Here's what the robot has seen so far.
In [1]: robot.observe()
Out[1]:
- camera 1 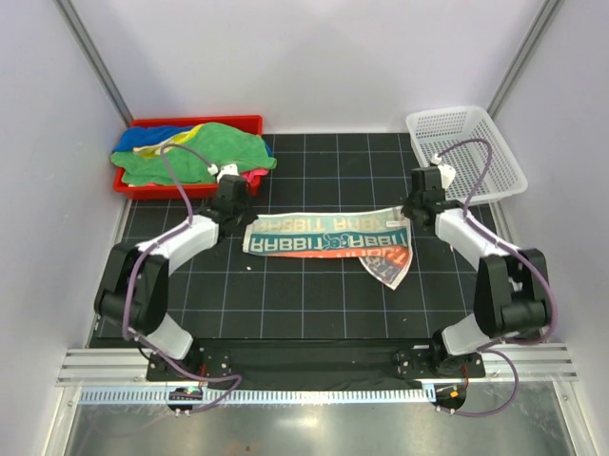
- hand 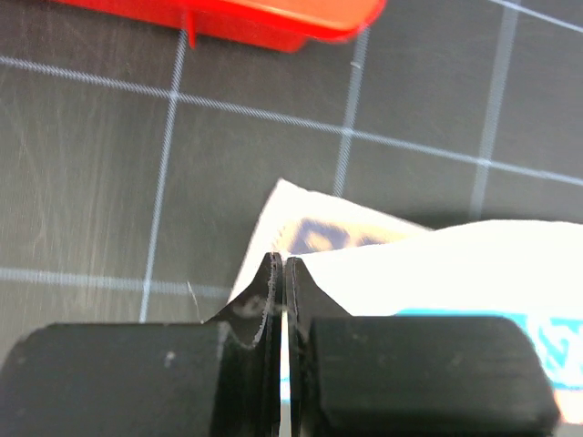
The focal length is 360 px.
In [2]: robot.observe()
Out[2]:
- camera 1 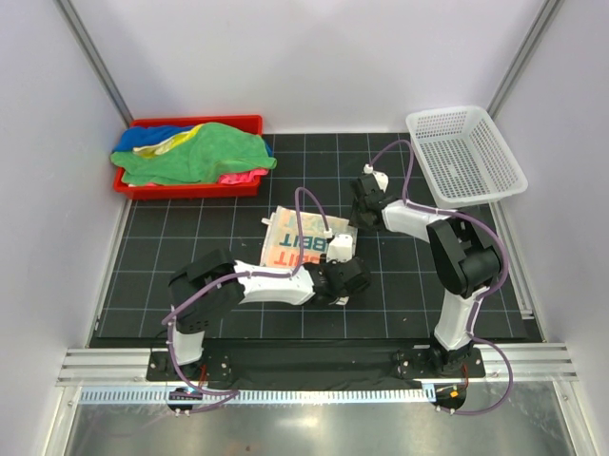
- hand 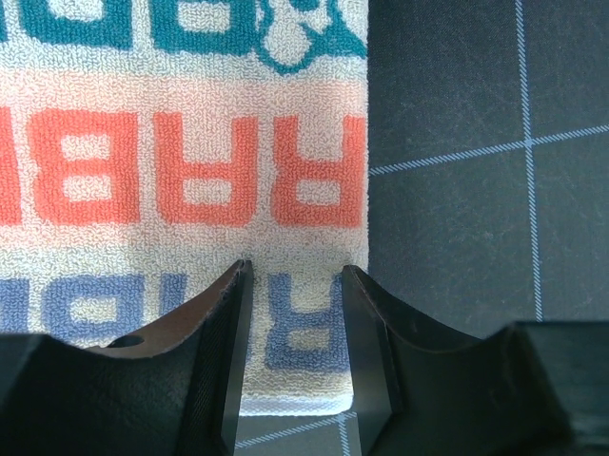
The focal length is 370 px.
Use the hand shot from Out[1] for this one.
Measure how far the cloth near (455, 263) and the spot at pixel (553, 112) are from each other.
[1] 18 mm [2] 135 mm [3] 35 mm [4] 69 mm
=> [2] 135 mm
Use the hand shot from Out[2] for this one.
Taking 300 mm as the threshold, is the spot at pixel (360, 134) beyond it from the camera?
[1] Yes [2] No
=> [2] No
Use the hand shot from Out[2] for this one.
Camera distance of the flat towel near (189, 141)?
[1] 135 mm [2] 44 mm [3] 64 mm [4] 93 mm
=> [1] 135 mm
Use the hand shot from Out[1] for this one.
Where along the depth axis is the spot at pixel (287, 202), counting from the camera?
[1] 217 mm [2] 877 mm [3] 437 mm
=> [1] 217 mm
